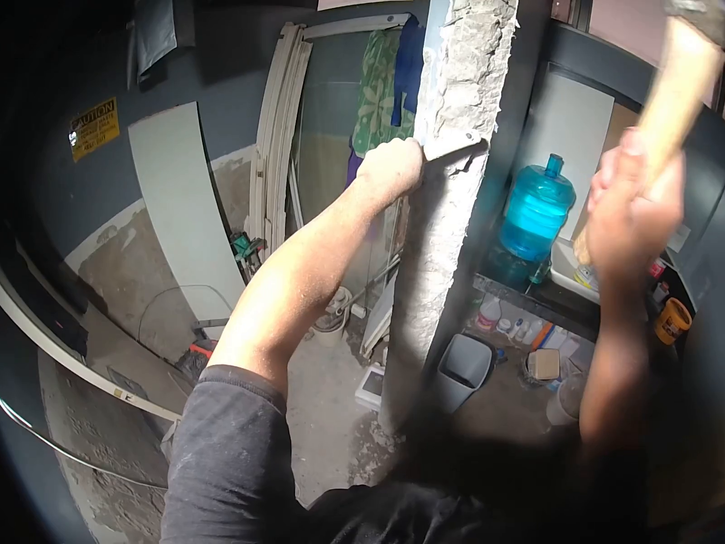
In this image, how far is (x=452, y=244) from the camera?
580mm

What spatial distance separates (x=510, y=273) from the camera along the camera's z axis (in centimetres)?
112.2

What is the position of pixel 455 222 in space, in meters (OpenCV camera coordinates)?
(0.190, -0.105, 0.549)

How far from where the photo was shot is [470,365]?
1.466 meters

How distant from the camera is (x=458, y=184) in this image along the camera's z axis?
0.503 meters

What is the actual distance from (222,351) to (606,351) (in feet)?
1.159

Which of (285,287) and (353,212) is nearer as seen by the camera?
(285,287)

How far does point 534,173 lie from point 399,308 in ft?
2.643

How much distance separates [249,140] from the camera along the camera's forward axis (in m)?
1.601

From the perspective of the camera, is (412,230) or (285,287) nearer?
(285,287)

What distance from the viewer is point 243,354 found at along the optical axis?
8.76 inches

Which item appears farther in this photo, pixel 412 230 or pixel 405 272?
pixel 405 272

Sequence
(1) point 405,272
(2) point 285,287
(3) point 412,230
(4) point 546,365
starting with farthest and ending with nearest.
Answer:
(4) point 546,365 → (1) point 405,272 → (3) point 412,230 → (2) point 285,287

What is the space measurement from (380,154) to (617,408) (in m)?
0.449

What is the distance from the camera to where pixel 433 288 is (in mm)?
669

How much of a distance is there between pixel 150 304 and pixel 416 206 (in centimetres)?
179.9

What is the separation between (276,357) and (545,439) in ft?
6.061

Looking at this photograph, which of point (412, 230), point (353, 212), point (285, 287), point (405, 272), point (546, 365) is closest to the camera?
point (285, 287)

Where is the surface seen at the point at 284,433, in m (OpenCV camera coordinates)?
(-0.077, 0.145, 0.217)

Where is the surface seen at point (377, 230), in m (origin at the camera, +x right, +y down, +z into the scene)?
(0.095, -0.280, 1.874)

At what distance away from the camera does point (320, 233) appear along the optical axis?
293 millimetres

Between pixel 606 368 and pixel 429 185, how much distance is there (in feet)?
1.494

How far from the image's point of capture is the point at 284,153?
5.635 feet
